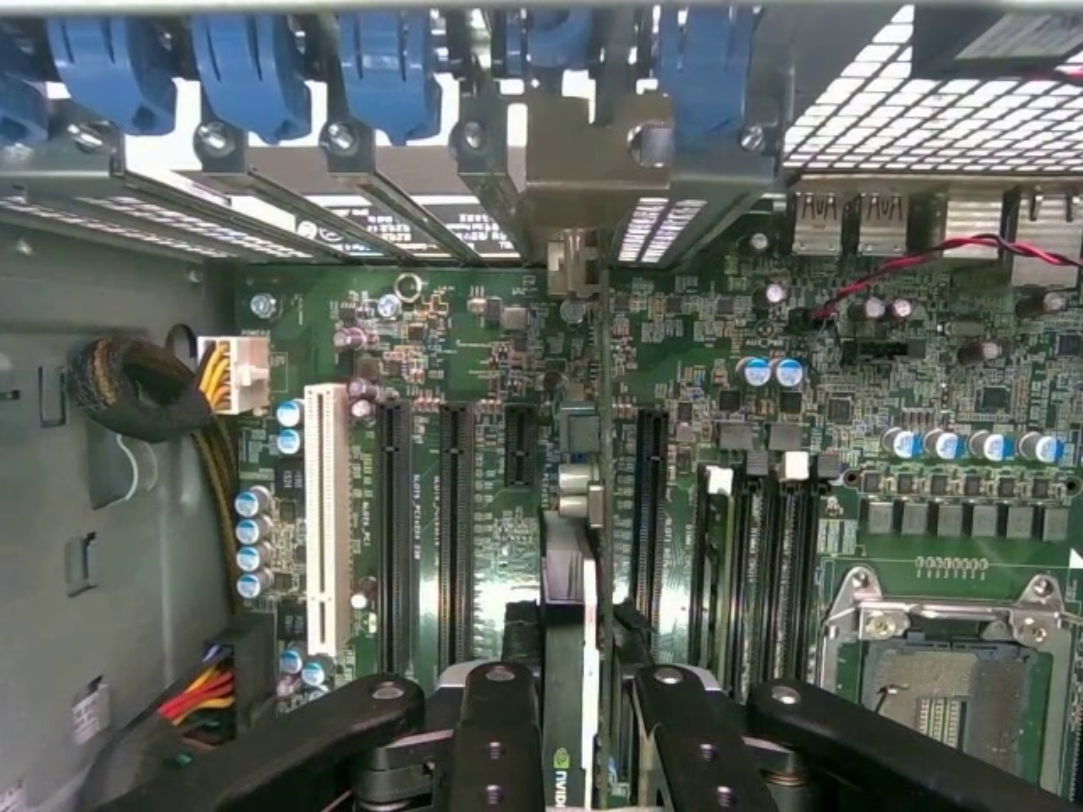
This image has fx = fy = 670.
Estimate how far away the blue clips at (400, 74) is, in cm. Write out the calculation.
True size: about 1.2 cm
Endpoints: (343, 84), (432, 70)
Apparent size = sqrt((432 - 343)^2 + (84 - 70)^2) = 90 px
Depth = focal length * true size / apparent size = 670 * 1.2 / 90 = 8.9 cm
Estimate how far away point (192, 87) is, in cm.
9.9
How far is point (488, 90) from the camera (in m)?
0.098
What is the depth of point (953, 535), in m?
0.201
